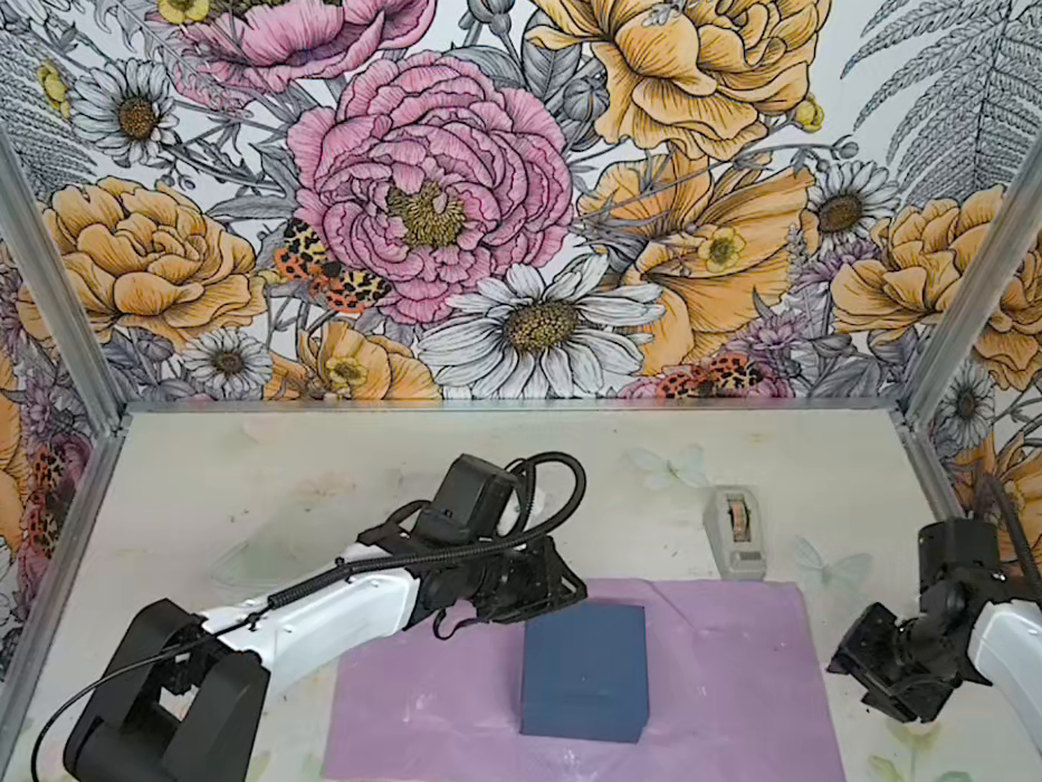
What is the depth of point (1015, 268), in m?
1.069
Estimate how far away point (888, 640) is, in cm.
77.8
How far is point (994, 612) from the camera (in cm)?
60.7
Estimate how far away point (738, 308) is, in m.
1.168
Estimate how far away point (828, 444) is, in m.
1.244
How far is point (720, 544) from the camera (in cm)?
106.0
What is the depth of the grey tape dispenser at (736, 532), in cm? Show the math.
Actual size: about 11.9 cm
Opposite edges: (736, 486), (736, 579)
Apparent size = 579 - 486 = 93 px
Focal length: about 850 px
Distance = focal length * actual size / apparent size = 850 * 11.9 / 93 = 108.8 cm
